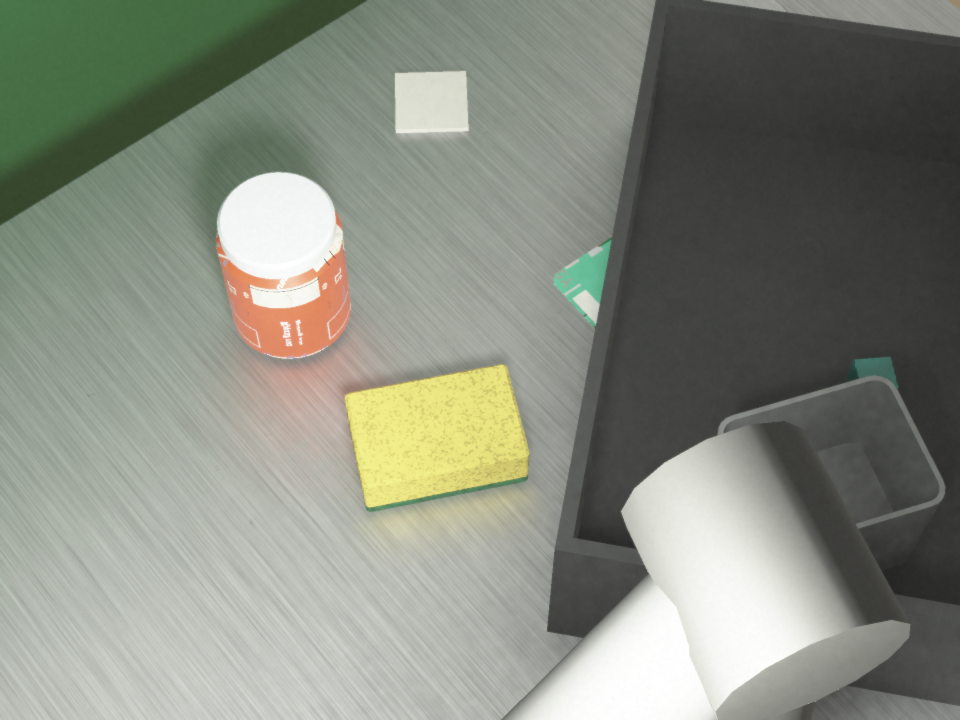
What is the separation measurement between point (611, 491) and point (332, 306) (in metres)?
0.210

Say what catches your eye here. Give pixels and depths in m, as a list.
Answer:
- tile (431, 102): 1.205 m

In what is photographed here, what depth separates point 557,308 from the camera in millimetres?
1123

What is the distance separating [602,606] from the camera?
0.960 m

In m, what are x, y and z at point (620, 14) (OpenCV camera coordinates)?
(0.104, -0.255, 1.252)

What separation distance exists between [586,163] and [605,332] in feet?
0.794

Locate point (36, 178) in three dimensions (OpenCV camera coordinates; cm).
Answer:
(-34.8, -14.3, 133.2)

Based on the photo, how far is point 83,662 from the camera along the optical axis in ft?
3.280

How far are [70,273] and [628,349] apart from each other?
376 mm

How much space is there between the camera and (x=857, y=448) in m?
1.064

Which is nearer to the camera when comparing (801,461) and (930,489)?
(801,461)

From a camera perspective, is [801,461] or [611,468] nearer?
[801,461]

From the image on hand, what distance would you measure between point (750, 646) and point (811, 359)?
636 millimetres

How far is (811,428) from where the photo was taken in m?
1.030

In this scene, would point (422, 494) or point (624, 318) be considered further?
point (624, 318)

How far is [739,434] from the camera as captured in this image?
51.1 centimetres

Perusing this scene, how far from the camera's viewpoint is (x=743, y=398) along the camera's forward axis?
108.6 cm

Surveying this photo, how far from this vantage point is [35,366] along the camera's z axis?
1.101m
